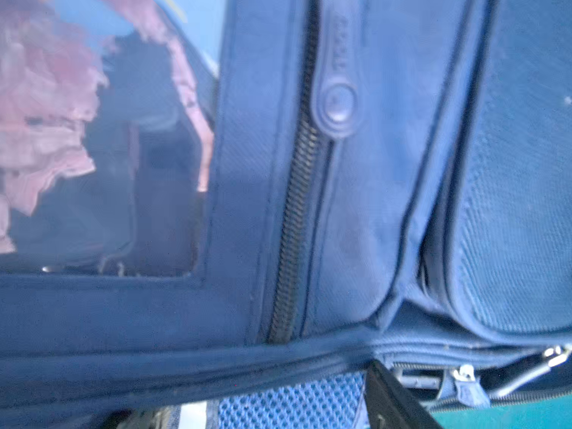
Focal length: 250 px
* **the zip slider at pixel (337,109) fingertip range:** 0.083 metres.
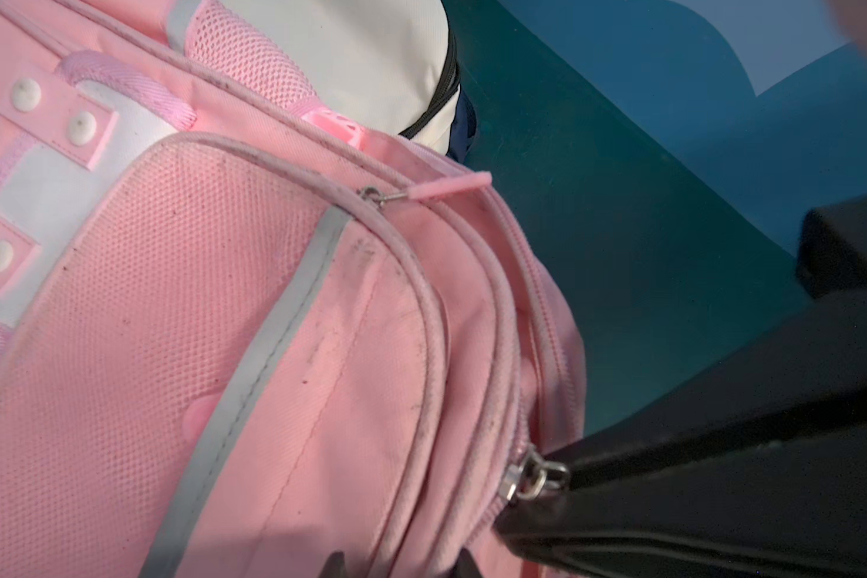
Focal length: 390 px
* **the metal zipper slider at pixel (529,477) fingertip range:** 0.035 metres.
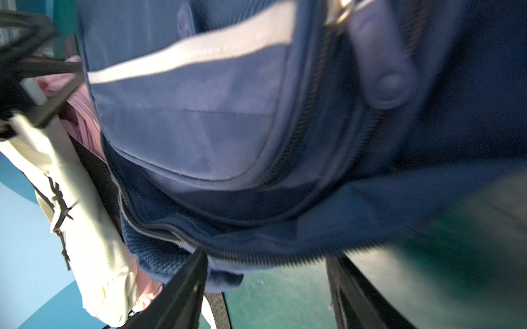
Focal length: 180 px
* **the backpack at pixel (233,84) fingertip range:** 0.082 metres.
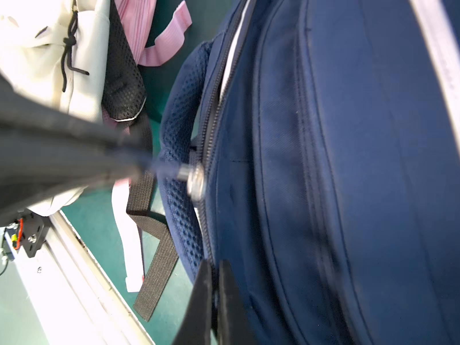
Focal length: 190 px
* **the navy backpack at pixel (331,193) fingertip range:** 0.070 metres.
